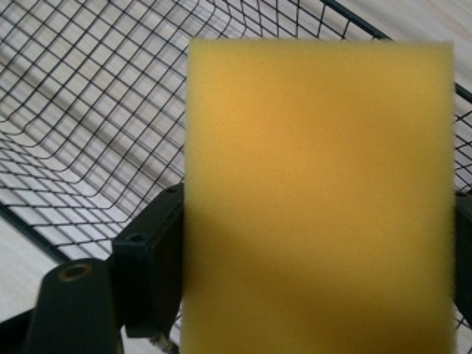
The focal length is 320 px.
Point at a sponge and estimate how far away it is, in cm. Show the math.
Position in the image: (320, 199)
Edge pixels: (186, 196), (452, 196)
Size in the image = 452 − 186 = 266 px
Physical size ≈ 6.4 cm
Distance from the camera = focal length × physical size / size in the image = 320 × 6.4 / 266 = 7.7 cm
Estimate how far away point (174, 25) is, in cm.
21.3
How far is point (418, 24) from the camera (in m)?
0.211
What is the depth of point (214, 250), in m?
0.078
